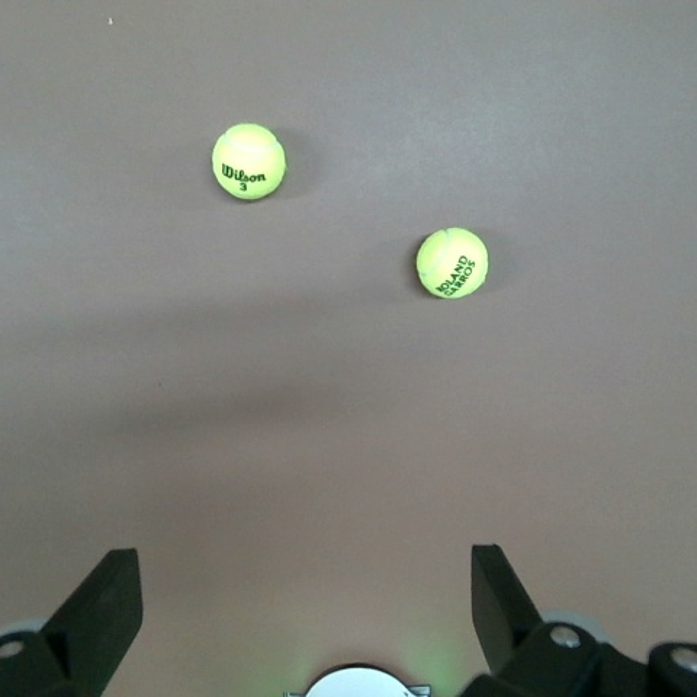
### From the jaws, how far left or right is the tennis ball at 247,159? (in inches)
2.8 to the left

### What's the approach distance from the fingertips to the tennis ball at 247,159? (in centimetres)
36.7

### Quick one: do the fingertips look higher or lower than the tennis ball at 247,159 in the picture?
lower

